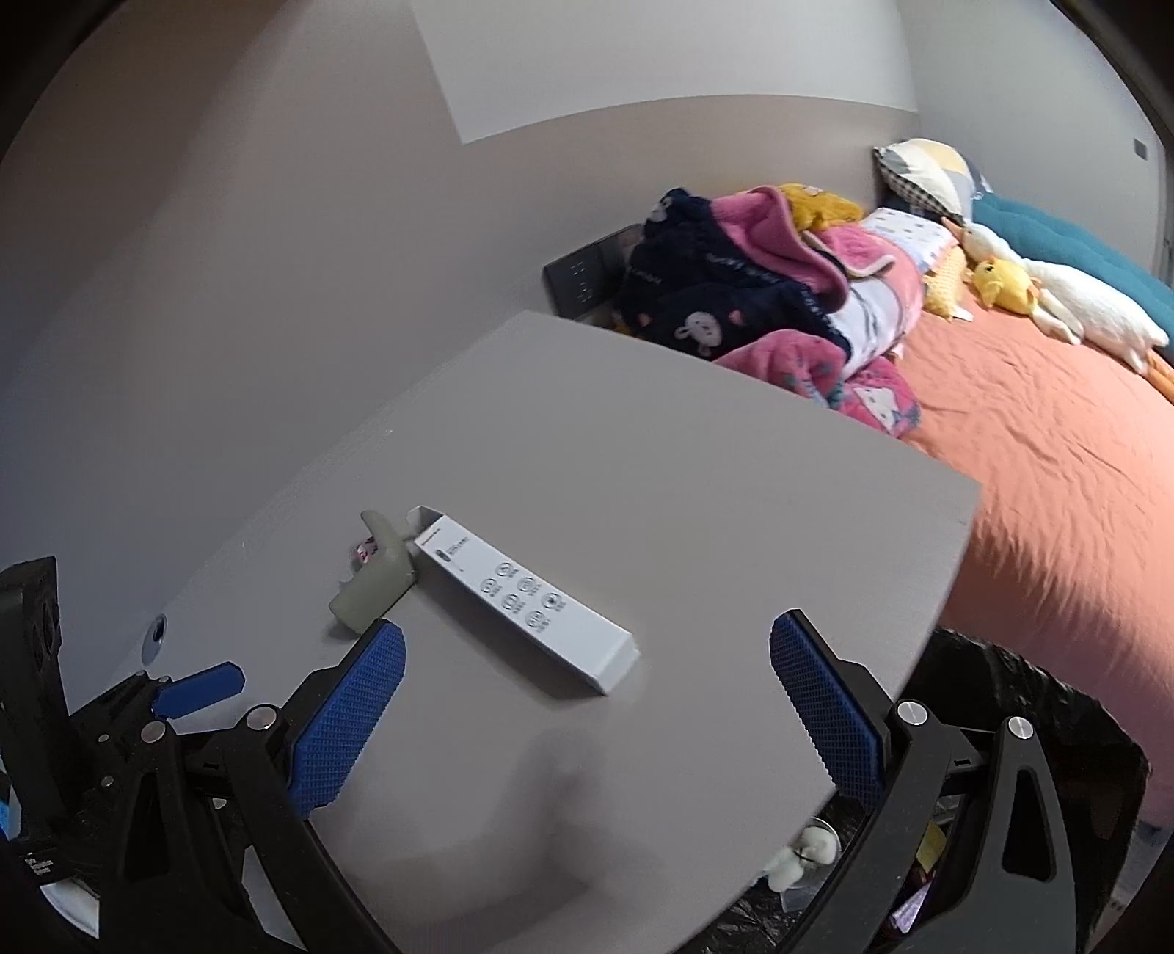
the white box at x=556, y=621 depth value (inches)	7.9
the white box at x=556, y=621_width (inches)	1.0
